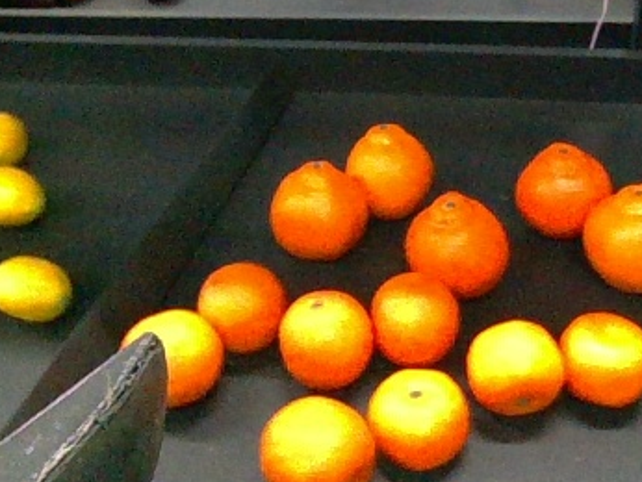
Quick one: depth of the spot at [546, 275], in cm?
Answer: 70.6 cm
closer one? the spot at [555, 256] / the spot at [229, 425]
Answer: The spot at [229, 425]
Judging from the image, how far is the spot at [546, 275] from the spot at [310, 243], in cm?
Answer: 23.3 cm
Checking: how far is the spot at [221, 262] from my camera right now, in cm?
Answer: 78.4 cm
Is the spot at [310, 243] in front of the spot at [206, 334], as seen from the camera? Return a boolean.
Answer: False
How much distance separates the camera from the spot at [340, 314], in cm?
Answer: 61.1 cm
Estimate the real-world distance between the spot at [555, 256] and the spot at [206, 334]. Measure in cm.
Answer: 35.0 cm
